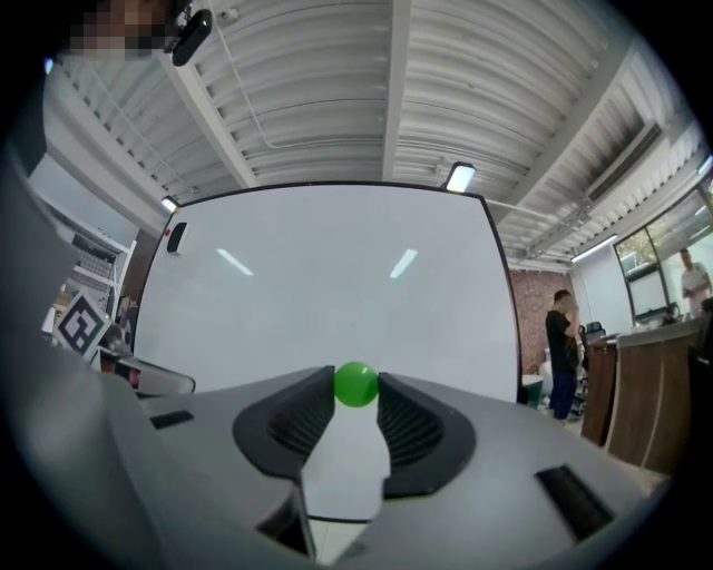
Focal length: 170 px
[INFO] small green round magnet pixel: (357, 382)
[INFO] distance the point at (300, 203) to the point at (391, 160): 1.345 m
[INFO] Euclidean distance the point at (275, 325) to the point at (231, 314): 0.126 m
